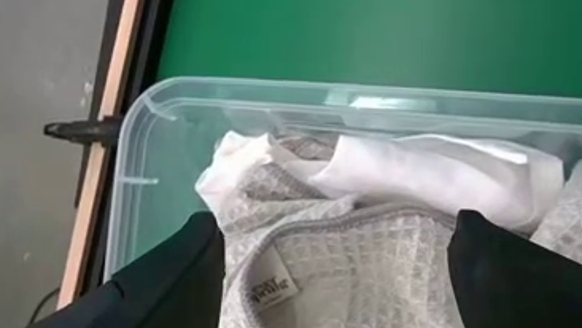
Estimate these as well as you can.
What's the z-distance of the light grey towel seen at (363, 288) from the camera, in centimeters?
22.4 cm

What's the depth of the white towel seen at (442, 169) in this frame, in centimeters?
22.7 cm

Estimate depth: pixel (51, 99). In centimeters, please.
144.7 cm

